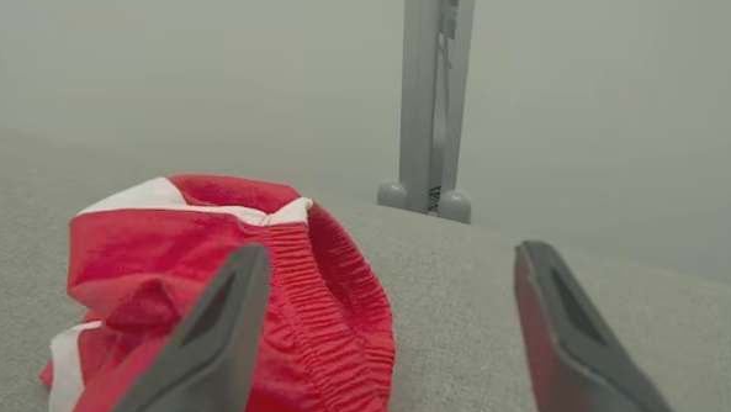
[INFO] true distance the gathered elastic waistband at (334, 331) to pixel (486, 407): 0.102 metres
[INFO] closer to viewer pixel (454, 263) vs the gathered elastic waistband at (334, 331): The gathered elastic waistband at (334, 331)
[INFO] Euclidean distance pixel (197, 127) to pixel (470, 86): 0.380 metres
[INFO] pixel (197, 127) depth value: 0.817 metres
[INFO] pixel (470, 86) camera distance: 0.644 metres
